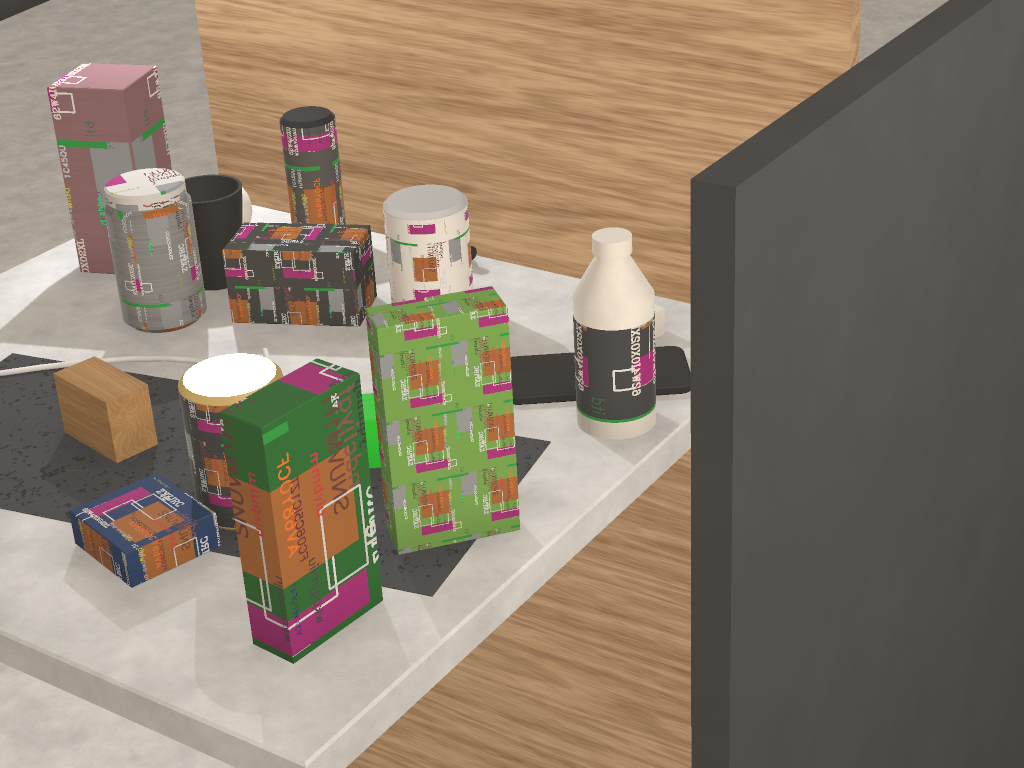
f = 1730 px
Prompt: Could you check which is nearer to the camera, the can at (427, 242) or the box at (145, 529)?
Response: box

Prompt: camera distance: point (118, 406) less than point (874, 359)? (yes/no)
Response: no

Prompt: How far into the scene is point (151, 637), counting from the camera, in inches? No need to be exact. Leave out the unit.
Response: 45

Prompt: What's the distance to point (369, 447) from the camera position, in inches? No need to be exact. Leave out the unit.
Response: 51

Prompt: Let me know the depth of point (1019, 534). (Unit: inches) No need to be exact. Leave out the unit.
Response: 46

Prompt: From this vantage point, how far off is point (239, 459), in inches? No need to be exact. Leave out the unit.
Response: 41

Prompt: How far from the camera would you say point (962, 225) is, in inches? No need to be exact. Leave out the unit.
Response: 36

